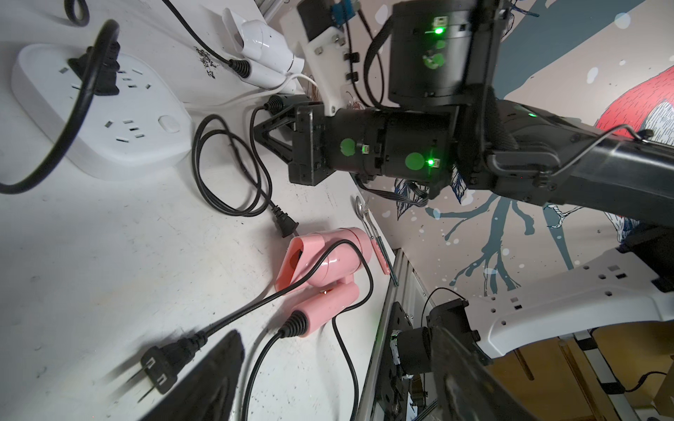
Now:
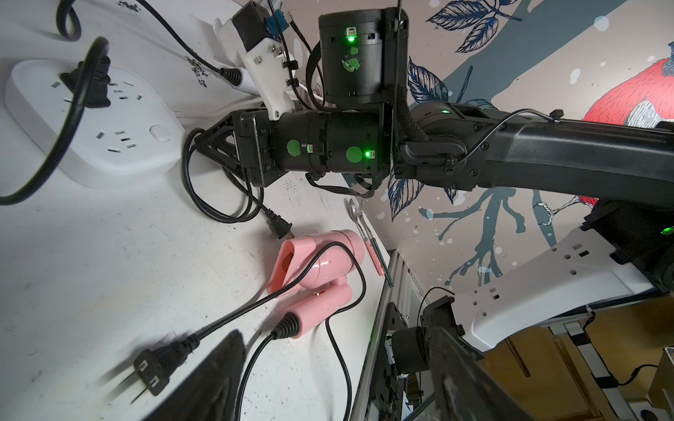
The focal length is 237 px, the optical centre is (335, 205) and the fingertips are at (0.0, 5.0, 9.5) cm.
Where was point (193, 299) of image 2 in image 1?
[201, 295]
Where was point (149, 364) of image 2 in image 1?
[156, 361]
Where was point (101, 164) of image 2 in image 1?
[110, 153]
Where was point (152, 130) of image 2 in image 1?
[160, 121]
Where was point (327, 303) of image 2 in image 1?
[335, 301]
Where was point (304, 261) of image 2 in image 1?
[313, 258]
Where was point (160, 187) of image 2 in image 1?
[168, 179]
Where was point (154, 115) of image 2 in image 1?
[163, 105]
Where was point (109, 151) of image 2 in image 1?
[117, 140]
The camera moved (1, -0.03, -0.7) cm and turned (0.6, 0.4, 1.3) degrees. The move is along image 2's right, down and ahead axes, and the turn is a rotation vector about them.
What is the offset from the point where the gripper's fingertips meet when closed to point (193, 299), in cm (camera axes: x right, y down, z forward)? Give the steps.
In image 1: (201, 295)
Lens distortion: small
With the camera's turn undone = (201, 295) rotated by (-0.6, -0.4, -1.3) degrees = (200, 301)
Shift in x = 200 − 193 = 7 px, too small to triangulate
Estimated depth ≈ 21.6 cm
Right of the camera ≈ -13.0 cm
Down from the camera ≈ 8.0 cm
From the fingertips = (right, down, depth) − fingertips = (-13.0, 8.0, 21.6) − (0.0, 5.0, 9.5) = (-13.0, 3.0, 12.1) cm
Between the fingers? no
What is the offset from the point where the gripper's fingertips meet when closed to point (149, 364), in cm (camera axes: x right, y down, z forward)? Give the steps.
In image 1: (156, 361)
Lens distortion: small
With the camera's turn undone = (156, 361) rotated by (-0.6, -0.4, -1.3) degrees = (156, 370)
Shift in x = 156 − 149 = 7 px, too small to triangulate
Estimated depth ≈ 16.0 cm
Right of the camera ≈ -12.6 cm
Down from the camera ≈ 10.1 cm
From the fingertips = (right, down, depth) − fingertips = (-12.6, 10.1, 16.0) − (0.0, 5.0, 9.5) = (-12.6, 5.1, 6.5) cm
Between the fingers? no
